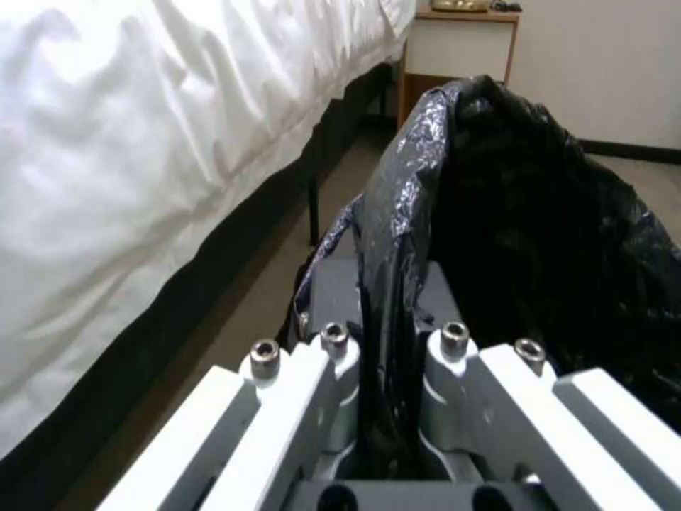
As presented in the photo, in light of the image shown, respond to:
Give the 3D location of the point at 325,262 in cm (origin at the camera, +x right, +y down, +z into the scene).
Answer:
(-0.5, 0.2, 11.8)

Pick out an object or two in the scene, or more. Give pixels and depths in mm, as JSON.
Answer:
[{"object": "black liner", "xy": [397, 235], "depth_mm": 102}]

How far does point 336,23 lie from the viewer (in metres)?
0.71

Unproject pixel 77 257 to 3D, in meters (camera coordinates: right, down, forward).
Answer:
(-0.196, 0.001, 0.259)

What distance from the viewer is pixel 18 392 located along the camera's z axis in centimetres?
24.5

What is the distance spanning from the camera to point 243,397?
0.08 m

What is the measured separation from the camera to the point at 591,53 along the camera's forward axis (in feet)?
4.75

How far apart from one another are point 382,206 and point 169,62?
30.3 centimetres

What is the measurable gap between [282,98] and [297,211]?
0.67 metres

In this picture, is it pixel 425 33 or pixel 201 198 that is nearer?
pixel 201 198

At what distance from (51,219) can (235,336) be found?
548 millimetres

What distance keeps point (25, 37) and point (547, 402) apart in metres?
0.32

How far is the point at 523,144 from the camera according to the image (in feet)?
0.57

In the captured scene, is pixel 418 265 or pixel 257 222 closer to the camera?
pixel 418 265

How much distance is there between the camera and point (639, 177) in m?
1.39

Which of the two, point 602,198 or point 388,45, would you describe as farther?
point 388,45

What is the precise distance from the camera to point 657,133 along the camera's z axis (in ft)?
4.80

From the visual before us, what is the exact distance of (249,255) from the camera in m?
0.61
